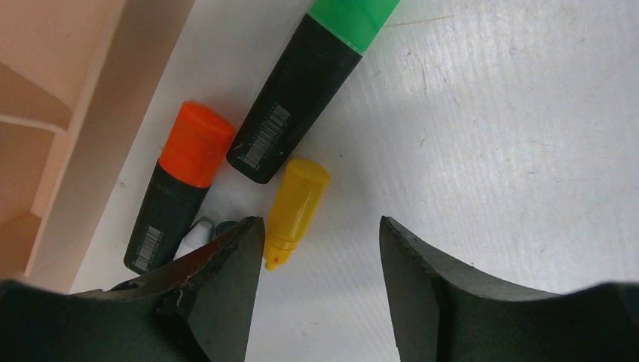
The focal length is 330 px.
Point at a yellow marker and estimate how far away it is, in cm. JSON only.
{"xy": [307, 177], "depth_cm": 14.3}
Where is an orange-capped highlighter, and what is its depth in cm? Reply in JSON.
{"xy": [200, 136], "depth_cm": 14.2}
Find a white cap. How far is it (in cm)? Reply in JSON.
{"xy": [200, 233], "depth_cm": 16.6}
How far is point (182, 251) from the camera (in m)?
0.168
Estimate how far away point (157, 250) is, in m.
0.168
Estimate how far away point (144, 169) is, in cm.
16.8
